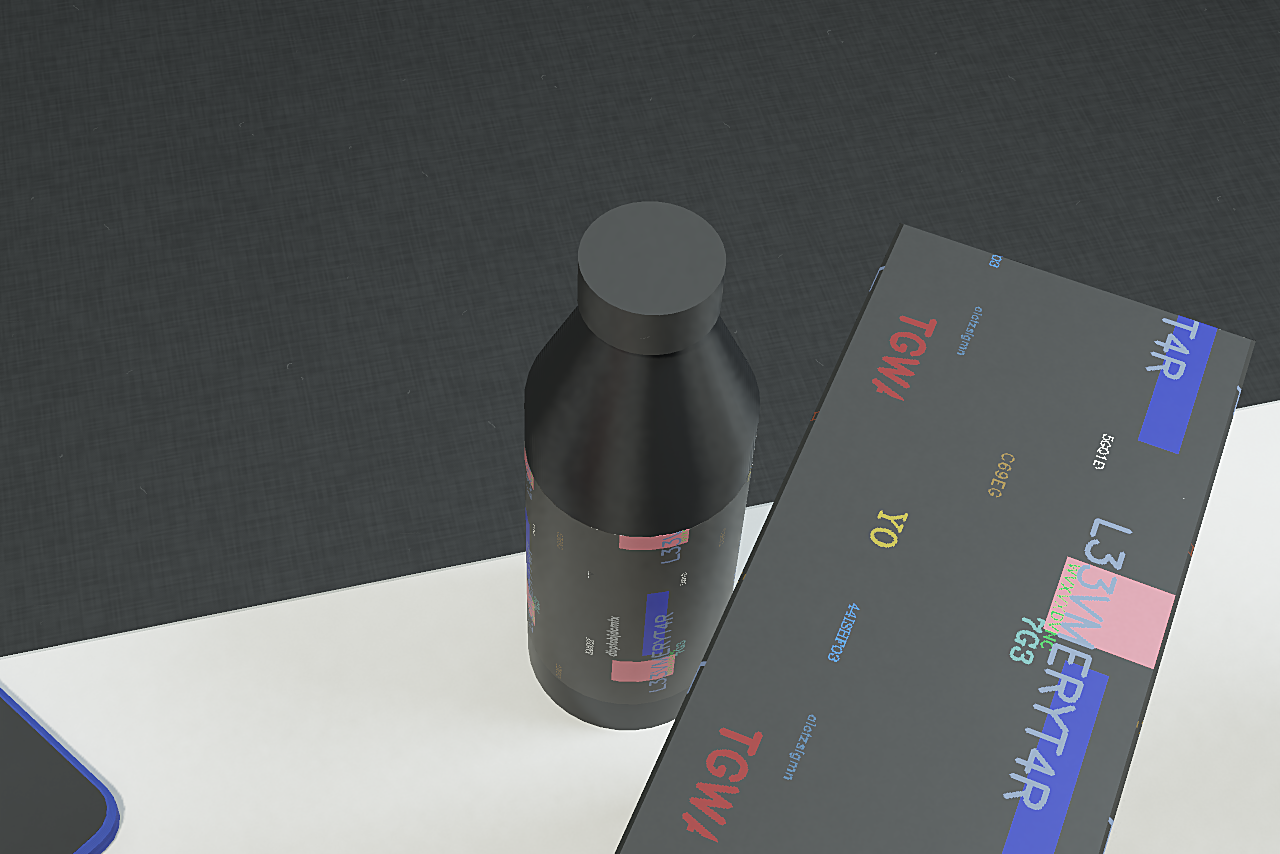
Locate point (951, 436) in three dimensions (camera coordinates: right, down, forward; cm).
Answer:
(4.9, 0.1, 30.6)

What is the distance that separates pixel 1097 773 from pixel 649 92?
4.311 ft

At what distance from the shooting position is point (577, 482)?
1.385ft

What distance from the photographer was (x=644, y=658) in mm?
479

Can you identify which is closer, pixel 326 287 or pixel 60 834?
pixel 60 834

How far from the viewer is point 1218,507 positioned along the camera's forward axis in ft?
1.832

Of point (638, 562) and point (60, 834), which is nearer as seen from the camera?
point (638, 562)

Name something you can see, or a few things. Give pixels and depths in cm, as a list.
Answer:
- bottle [636, 470]: 41.6 cm

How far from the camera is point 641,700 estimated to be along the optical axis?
19.56 inches

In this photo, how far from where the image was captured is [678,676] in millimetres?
493

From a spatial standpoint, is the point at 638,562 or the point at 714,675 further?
the point at 638,562

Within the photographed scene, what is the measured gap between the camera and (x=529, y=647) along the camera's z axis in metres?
0.517

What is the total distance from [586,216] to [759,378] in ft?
0.636

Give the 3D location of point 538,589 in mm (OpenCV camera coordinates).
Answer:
(-25, 40, 477)

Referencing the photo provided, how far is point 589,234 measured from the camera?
1.305 feet

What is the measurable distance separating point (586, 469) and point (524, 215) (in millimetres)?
1067

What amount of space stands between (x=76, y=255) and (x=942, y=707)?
124.9 centimetres

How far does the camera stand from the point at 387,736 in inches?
19.95
